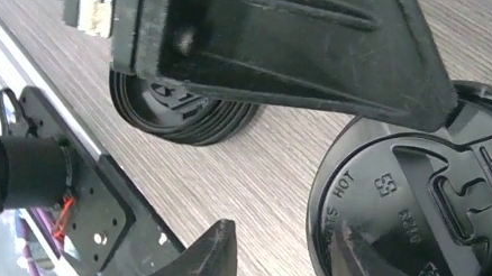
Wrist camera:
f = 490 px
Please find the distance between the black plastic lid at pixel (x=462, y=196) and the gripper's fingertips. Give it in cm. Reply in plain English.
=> Estimated at 5.4 cm.
